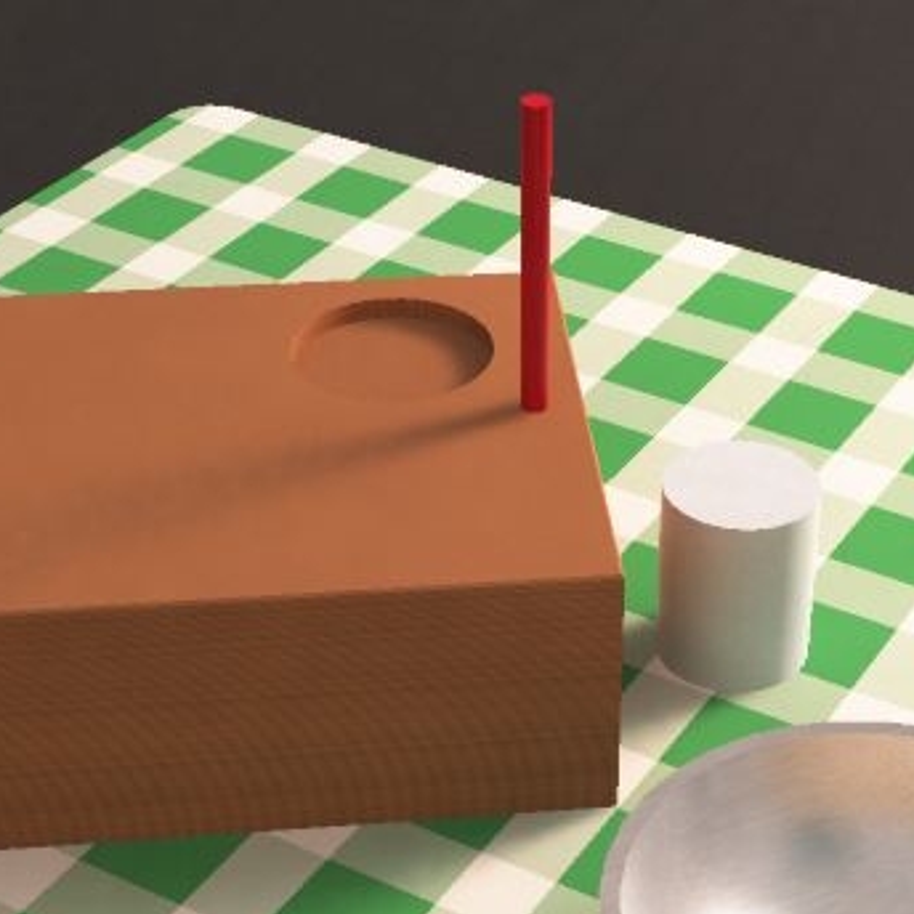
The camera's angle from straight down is 57 deg.
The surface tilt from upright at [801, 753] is 22 deg.
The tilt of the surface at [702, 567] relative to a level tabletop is 90 deg.
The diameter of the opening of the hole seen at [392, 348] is 4 centimeters.
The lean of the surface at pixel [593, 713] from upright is 0 deg.
